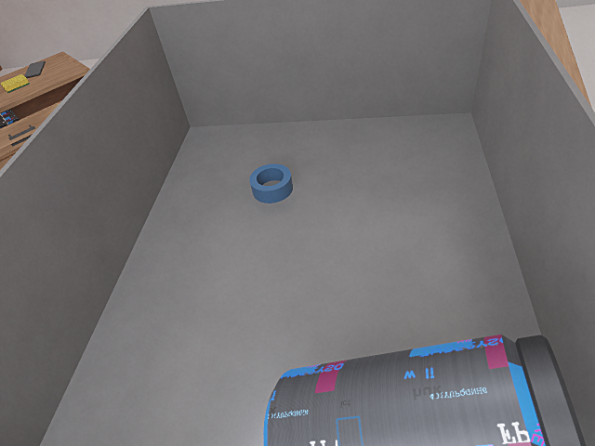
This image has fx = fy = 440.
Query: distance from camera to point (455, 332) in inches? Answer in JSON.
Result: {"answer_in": 14.3}
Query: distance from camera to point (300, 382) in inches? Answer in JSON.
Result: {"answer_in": 9.9}
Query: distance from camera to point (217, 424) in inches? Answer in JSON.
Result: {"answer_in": 13.2}
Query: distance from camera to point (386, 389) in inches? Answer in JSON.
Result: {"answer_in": 8.7}
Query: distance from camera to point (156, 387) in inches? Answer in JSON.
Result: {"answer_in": 14.3}
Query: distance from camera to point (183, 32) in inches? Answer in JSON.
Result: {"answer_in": 21.3}
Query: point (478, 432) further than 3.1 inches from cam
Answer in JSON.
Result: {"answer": true}
